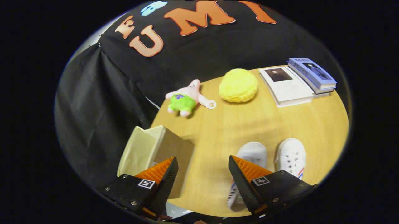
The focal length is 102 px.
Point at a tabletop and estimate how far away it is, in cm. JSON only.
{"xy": [224, 130], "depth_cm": 35.5}
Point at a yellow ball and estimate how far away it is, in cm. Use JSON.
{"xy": [239, 85], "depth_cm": 32.1}
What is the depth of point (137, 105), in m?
0.89
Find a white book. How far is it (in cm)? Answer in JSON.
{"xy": [285, 85], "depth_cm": 28.5}
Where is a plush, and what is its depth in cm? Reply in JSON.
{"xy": [185, 98], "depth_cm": 44.6}
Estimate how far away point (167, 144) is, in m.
0.24
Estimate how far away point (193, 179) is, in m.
0.28
